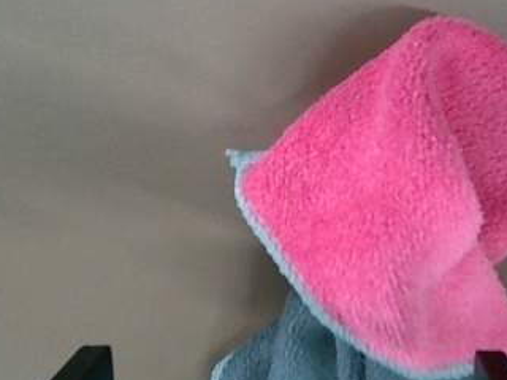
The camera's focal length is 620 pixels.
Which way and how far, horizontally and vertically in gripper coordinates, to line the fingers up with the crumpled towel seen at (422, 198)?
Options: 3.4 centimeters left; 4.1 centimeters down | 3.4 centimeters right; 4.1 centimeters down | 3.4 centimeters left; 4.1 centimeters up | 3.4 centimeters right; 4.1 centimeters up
3.4 centimeters right; 4.1 centimeters up
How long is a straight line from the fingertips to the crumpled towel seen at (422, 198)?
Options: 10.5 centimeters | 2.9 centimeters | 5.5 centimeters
5.5 centimeters
